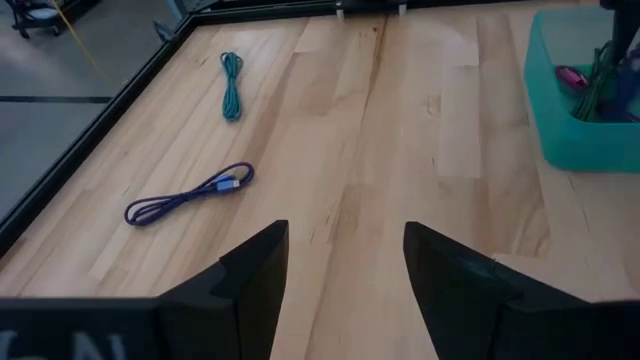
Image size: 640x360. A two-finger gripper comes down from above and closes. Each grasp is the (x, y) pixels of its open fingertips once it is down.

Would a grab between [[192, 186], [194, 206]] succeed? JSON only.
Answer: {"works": true}

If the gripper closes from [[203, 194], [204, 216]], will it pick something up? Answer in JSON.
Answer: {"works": false, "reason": "finger_hits_object"}

